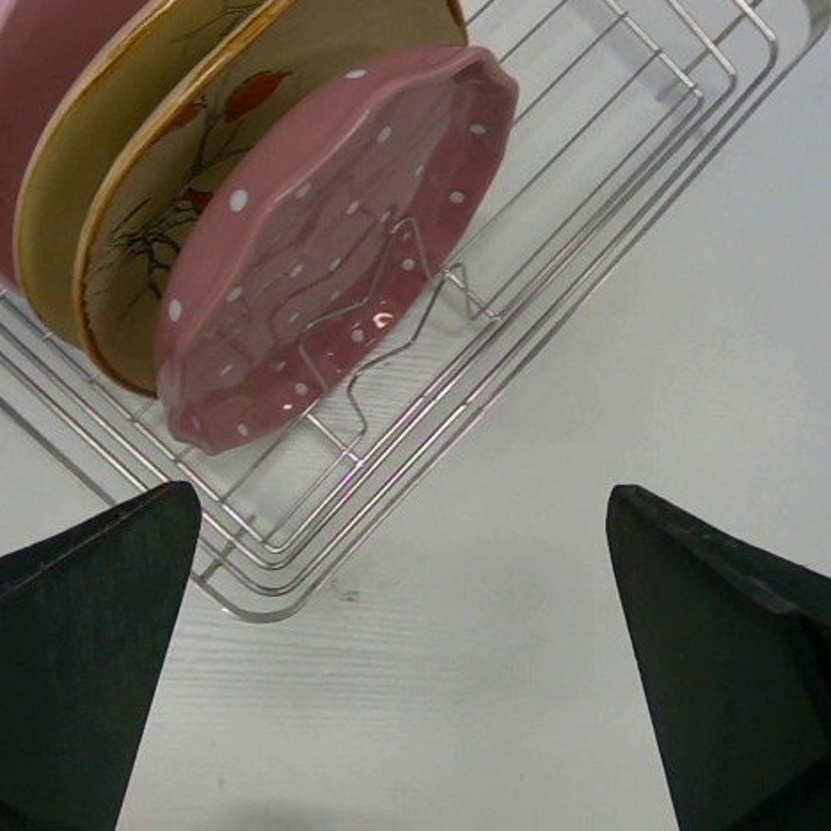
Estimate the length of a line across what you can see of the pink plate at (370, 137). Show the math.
Actual size ≈ 16.3 cm
Edge pixels: (164, 404), (495, 59)
Size in the image = √((495 − 164)² + (404 − 59)²) = 478 px
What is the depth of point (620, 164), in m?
0.42
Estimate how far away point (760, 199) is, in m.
0.44
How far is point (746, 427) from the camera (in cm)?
42.7
